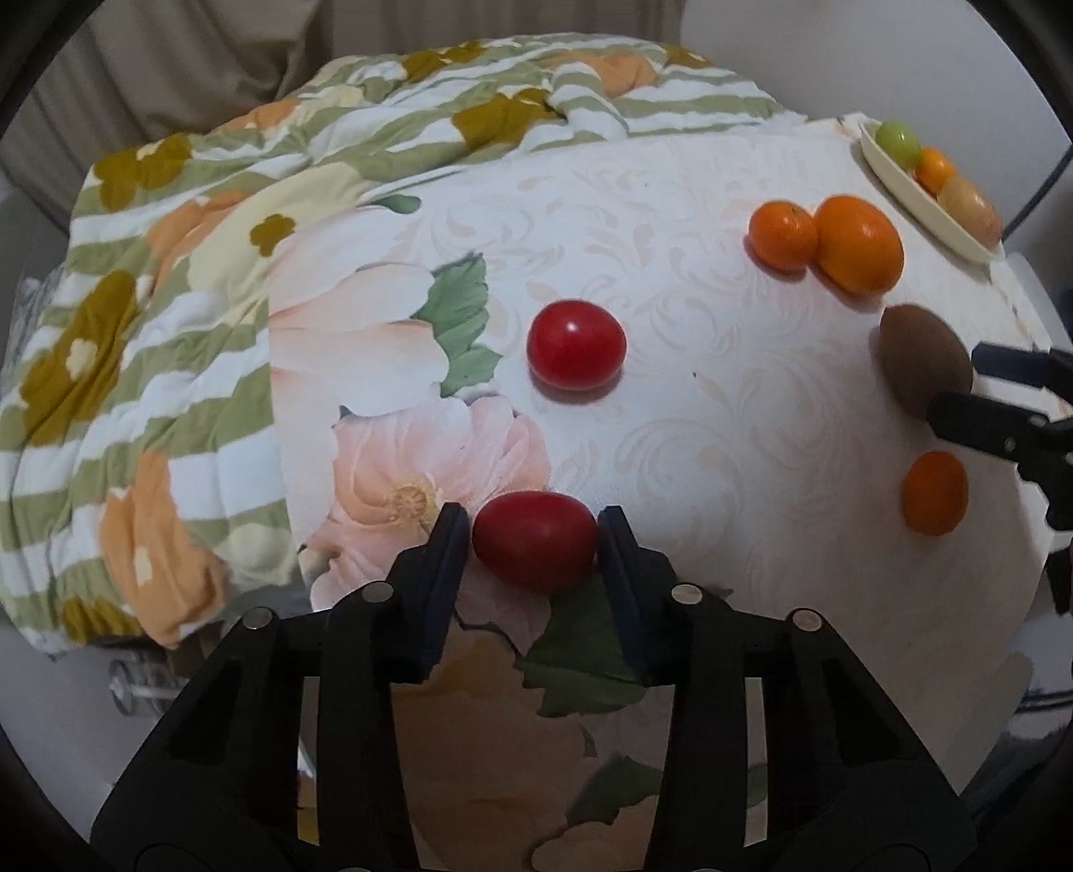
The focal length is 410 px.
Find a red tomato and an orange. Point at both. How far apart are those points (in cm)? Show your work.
Red tomato: at (575, 346), depth: about 12.6 cm
Orange: at (862, 255), depth: about 14.0 cm
Gap across the image: about 15.4 cm
Depth gap = 14.0 - 12.6 = 1.4 cm
Distance = sqrt(gap across the image^2 + depth gap^2) = sqrt(15.4^2 + 1.4^2) = 15.5 cm
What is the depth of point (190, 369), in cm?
37.5
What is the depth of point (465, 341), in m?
0.155
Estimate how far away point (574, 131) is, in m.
0.415
